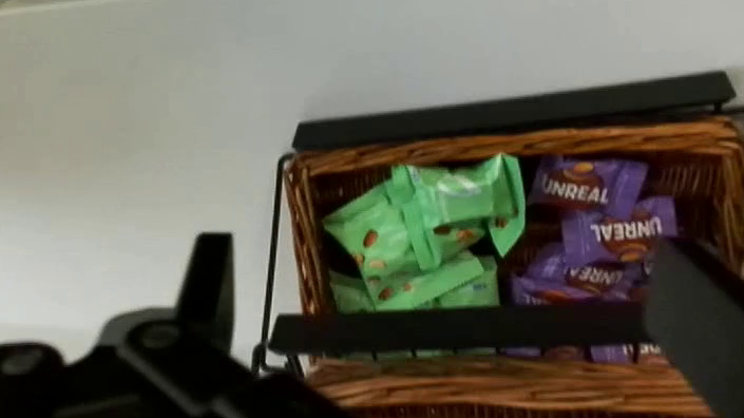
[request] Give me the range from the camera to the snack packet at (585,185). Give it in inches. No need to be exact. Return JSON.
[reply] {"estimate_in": 21}
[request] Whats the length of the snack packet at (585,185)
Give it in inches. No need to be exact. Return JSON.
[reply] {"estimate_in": 3}
